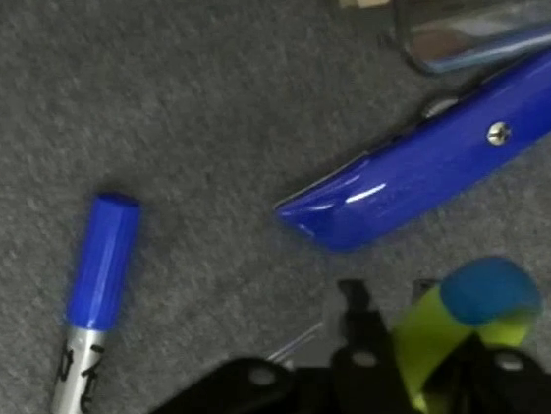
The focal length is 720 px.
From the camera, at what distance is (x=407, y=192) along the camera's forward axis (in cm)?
25.9

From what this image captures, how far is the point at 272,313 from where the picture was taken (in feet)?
0.906

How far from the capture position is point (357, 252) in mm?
278

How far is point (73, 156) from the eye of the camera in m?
0.237

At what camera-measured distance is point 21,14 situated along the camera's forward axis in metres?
0.220

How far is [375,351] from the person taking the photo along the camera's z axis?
129mm

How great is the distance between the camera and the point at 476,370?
127mm

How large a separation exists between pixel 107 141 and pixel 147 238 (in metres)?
0.037

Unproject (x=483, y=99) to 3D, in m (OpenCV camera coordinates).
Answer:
(0.074, -0.038, 0.259)

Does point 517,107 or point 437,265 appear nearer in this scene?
point 517,107

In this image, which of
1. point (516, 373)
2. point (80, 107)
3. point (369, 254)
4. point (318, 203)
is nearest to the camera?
point (516, 373)

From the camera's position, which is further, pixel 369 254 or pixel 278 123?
pixel 369 254

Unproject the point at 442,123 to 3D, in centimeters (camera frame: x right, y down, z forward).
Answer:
(5.9, -2.9, 25.7)

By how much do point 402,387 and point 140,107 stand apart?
5.96 inches

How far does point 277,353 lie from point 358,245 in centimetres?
5.5

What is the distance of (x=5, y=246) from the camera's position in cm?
24.1

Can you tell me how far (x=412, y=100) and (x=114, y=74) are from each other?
0.105 meters

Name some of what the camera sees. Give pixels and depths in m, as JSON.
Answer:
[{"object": "blue utility knife", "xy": [457, 151], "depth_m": 0.259}, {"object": "blue-capped marker", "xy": [104, 265], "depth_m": 0.236}]
